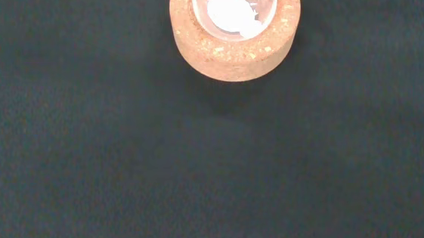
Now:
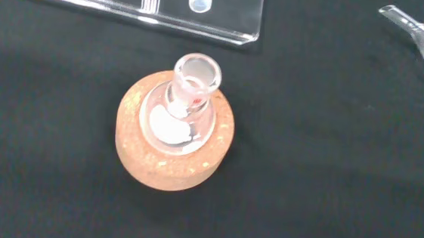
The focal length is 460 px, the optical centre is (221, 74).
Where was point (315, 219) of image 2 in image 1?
[402, 108]
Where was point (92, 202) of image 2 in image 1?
[153, 94]
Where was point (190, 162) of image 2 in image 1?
[250, 47]
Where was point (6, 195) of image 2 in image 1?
[70, 88]
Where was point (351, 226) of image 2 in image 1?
out of view
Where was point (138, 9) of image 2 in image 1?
out of view
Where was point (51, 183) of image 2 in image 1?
[112, 77]
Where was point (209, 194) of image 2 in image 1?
[277, 84]
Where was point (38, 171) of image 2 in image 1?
[99, 65]
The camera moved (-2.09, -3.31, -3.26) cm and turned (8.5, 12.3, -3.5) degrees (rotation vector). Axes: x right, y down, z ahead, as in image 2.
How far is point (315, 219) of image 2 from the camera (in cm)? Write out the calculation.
Match in image 1: (402, 108)
Lens distortion: small
Without the rotation = (402, 108) rotated by (-8.5, -12.3, 3.5) degrees = (294, 182)
Disparity in y = 182 − 219 = -37 px
Pixels from centre = 182 − 74 = 108 px
Depth = (focal length × move down − pixels from centre × move ahead) ÷ disparity = (460 × (-3.31) − 108 × (-3.26)) ÷ (-37) = (-1522.6 − (-352.08)) ÷ (-37) = -1170.52 ÷ (-37) = 31.6 cm
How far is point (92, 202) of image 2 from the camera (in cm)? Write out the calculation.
Match in image 1: (153, 94)
Lens distortion: small
Without the rotation = (153, 94) rotated by (-8.5, -12.3, 3.5) degrees = (41, 159)
Disparity in x = 41 − 92 = -51 px
Pixels from centre = 41 − 221 = -180 px
Depth = (focal length × move right − pixels from centre × move ahead) ÷ disparity = (460 × (-2.09) − (-180) × (-3.26)) ÷ (-51) = (-961.4 − 586.8) ÷ (-51) = -1548.2 ÷ (-51) = 30.4 cm
